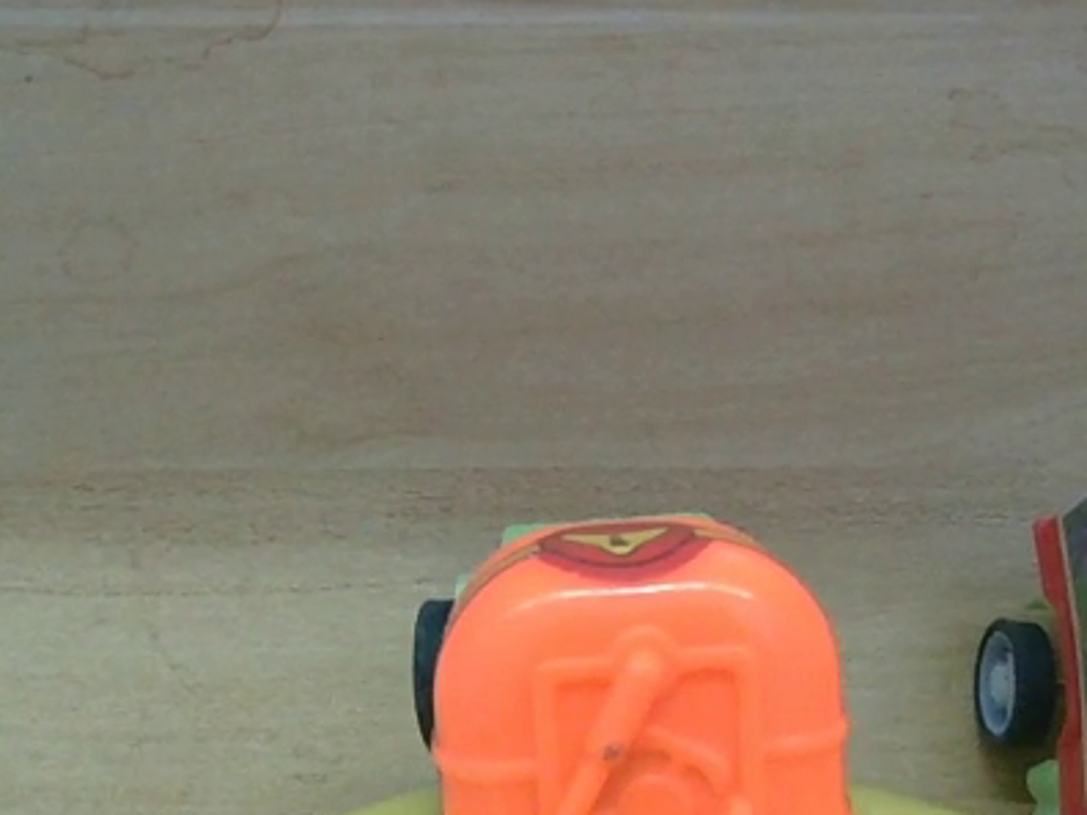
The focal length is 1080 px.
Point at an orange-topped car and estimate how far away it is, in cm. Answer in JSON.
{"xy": [629, 676], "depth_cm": 6.1}
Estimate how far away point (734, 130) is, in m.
0.15
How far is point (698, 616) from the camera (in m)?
0.06
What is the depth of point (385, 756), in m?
0.11
